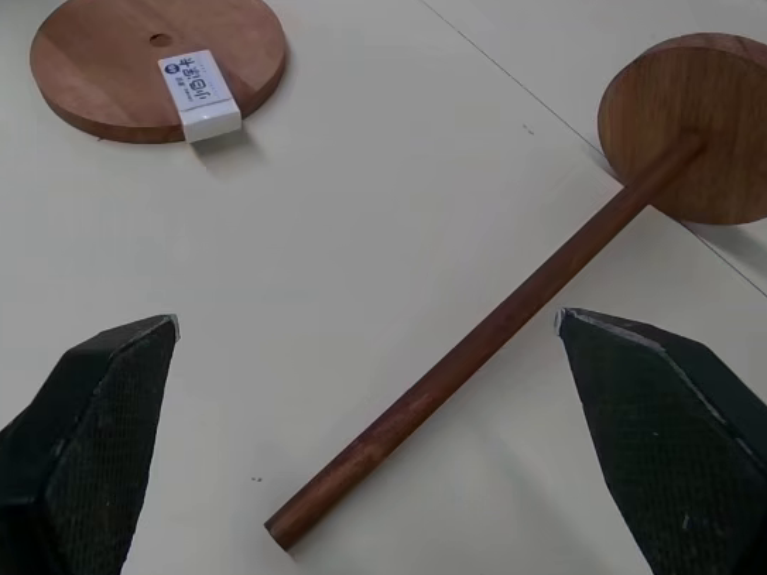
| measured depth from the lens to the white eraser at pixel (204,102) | 27.3 centimeters |
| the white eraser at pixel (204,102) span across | 2.7 centimeters |
